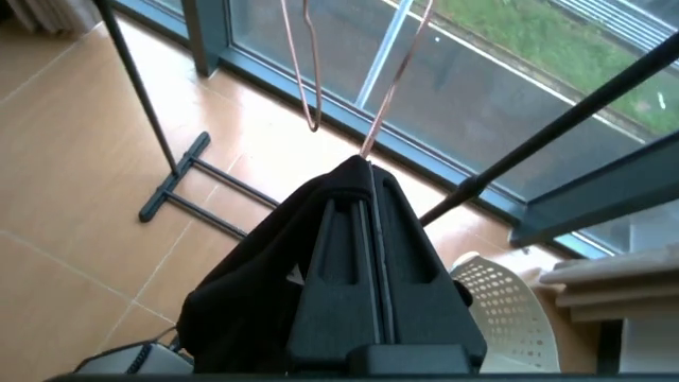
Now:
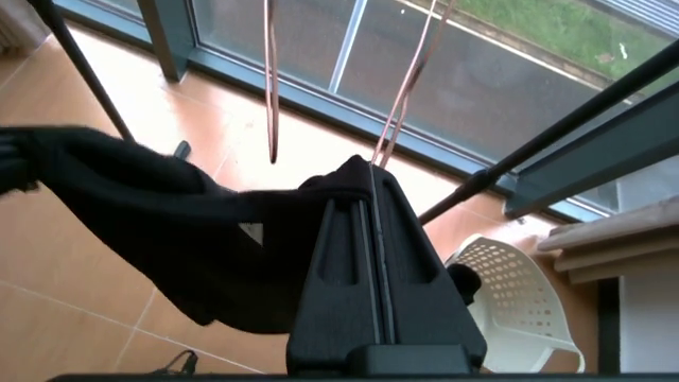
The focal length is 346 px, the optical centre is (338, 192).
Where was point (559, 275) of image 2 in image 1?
[560, 311]
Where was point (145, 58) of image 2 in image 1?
[180, 53]
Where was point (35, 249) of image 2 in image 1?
[54, 215]
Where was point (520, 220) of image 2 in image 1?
[525, 250]
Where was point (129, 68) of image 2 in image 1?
[165, 60]
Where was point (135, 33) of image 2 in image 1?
[174, 28]
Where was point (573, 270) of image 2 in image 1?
[575, 307]
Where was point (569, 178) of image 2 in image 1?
[576, 212]
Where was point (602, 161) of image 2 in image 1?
[611, 197]
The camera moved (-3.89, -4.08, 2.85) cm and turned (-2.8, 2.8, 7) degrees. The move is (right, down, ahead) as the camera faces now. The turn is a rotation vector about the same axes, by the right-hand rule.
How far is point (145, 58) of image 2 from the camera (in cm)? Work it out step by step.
In image 1: (180, 53)
Lens distortion: small
With the camera's turn undone = (180, 53) rotated by (2.8, -2.8, -7) degrees = (138, 52)
Shift in x = 138 - 145 = -7 px, too small to triangulate
Estimated depth ≈ 135.3 cm
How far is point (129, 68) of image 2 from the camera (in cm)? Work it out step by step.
In image 1: (165, 60)
Lens distortion: small
With the camera's turn undone = (165, 60) rotated by (2.8, -2.8, -7) degrees = (123, 61)
Shift in y = 61 - 68 = -7 px, too small to triangulate
Estimated depth ≈ 132.4 cm
